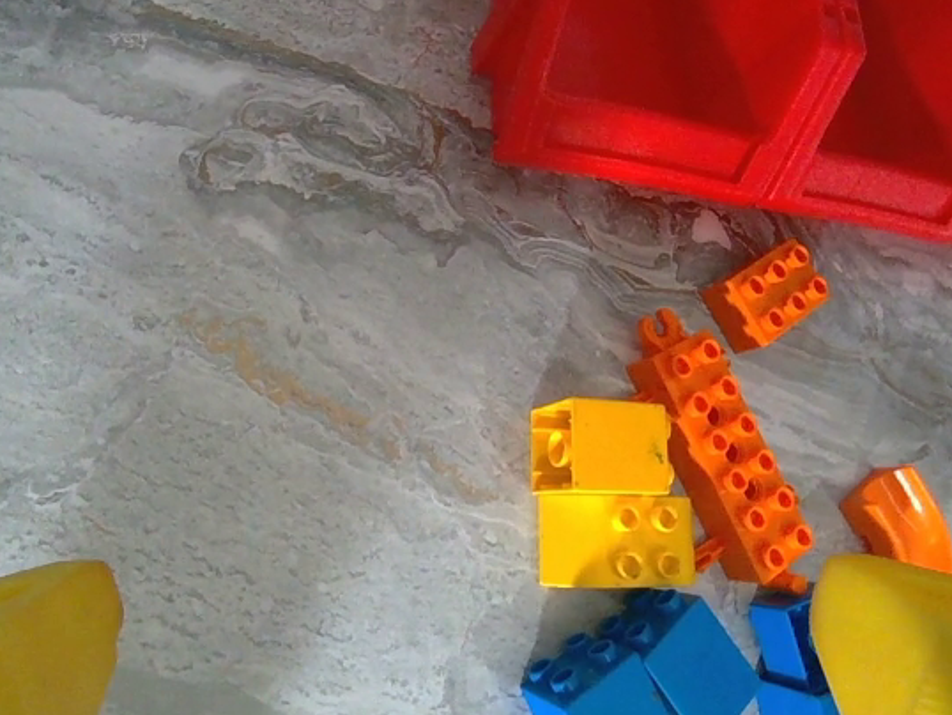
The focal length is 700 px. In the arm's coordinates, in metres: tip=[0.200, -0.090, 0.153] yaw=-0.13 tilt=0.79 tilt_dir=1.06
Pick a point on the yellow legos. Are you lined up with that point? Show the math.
Yellow legos: pixel (613, 484)
Where the gripper would land if it went straight down: (304, 561)
Gap right in the image ≈ 0.098 m
Gap up in the image ≈ 0.025 m
Image right, in the arm's axes = (cos(yaw), sin(yaw)) = (cos(-0.13), sin(-0.13)) = (0.992, -0.130)
Image up, in the arm's axes = (-sin(yaw), cos(yaw)) = (0.130, 0.992)
Move = gap right · image right + gap up · image up = 0.098 · (0.992, -0.130) + 0.025 · (0.130, 0.992) = (0.100, 0.012) m
Goal = tip + move = (0.200, -0.090) + (0.100, 0.012) = (0.300, -0.078) m
Length of the move = √(0.100² + 0.012²) = 0.101 m
Lined up (within 0.02 m)? 0.101 ≥ 0.02, so no
